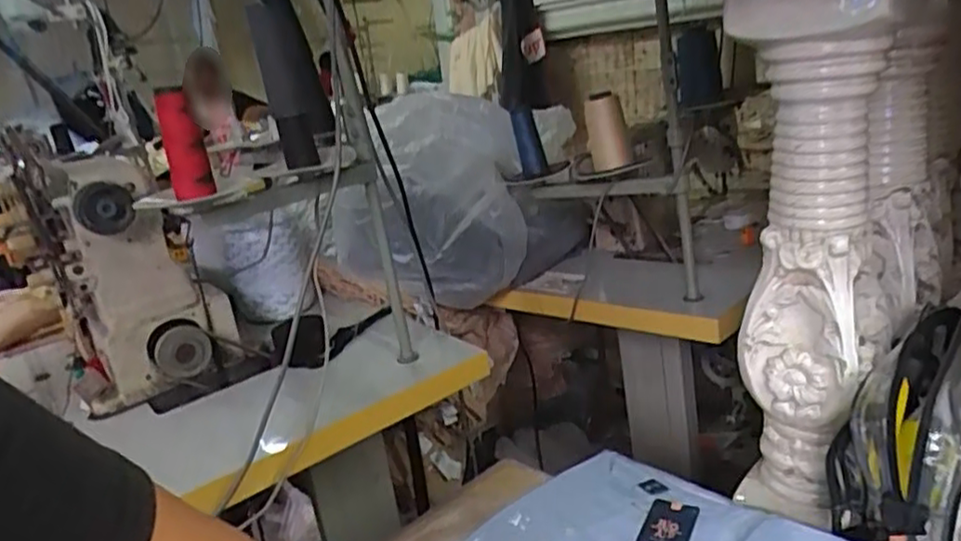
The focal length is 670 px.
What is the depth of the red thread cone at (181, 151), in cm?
65.5
